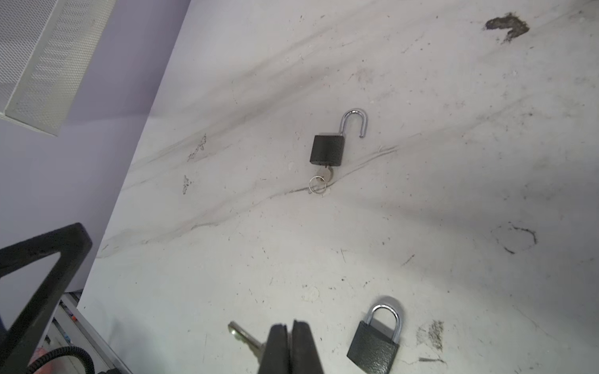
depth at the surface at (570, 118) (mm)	199
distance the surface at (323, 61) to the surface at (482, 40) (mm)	156
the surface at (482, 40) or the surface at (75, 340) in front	surface at (482, 40)
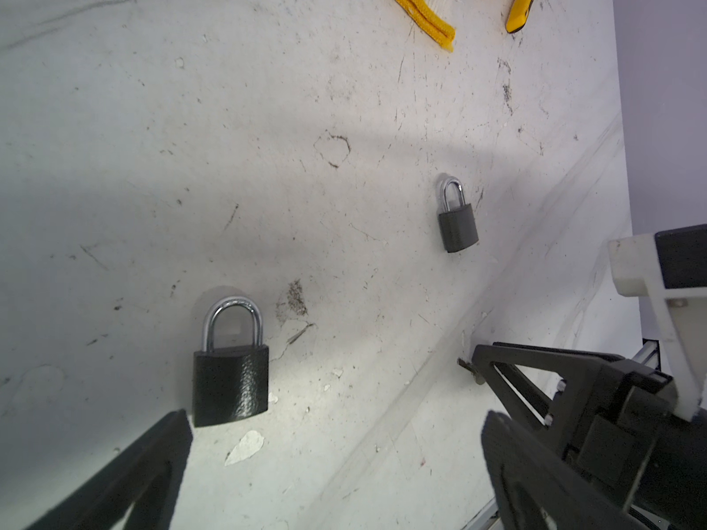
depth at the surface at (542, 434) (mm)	185
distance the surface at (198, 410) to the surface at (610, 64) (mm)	664
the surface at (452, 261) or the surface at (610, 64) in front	surface at (452, 261)
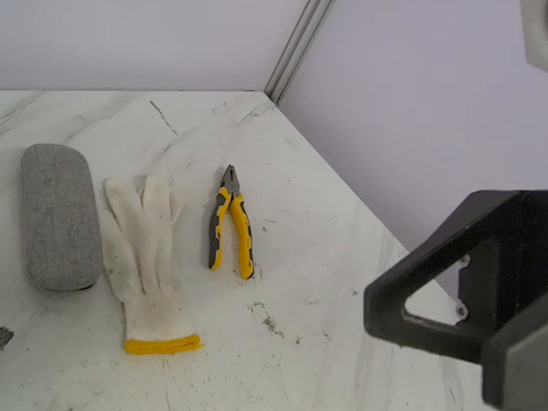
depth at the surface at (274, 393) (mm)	400
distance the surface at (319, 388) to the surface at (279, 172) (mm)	334
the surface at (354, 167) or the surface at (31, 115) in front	surface at (31, 115)
